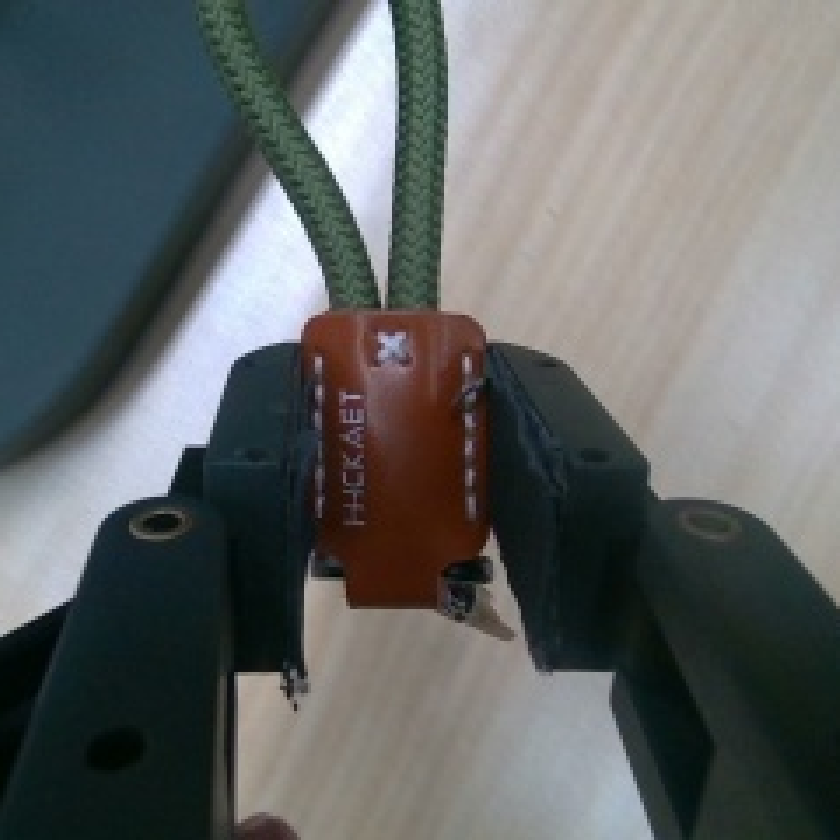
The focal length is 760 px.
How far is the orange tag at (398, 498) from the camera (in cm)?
10.0
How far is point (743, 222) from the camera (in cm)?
20.5
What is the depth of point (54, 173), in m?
0.207
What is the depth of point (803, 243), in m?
0.204
